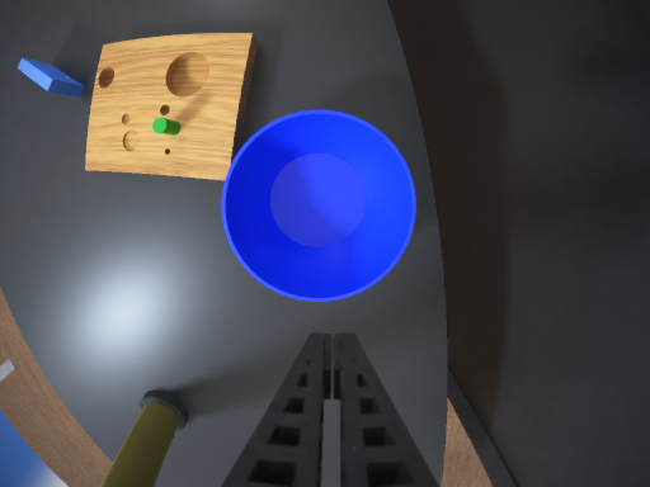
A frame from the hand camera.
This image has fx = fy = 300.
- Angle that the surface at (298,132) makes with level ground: 62°
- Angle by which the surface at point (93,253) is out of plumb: 90°
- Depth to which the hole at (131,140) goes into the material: 0.4 cm
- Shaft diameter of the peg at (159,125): 1.6 cm
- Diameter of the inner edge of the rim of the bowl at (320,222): 17.2 cm
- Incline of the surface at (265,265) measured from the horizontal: 69°
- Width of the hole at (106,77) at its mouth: 2.7 cm
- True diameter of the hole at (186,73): 5.3 cm
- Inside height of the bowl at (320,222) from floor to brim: 6.4 cm
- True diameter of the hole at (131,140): 2.5 cm
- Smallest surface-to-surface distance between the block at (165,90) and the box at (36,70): 4.8 cm
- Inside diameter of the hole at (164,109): 1.3 cm
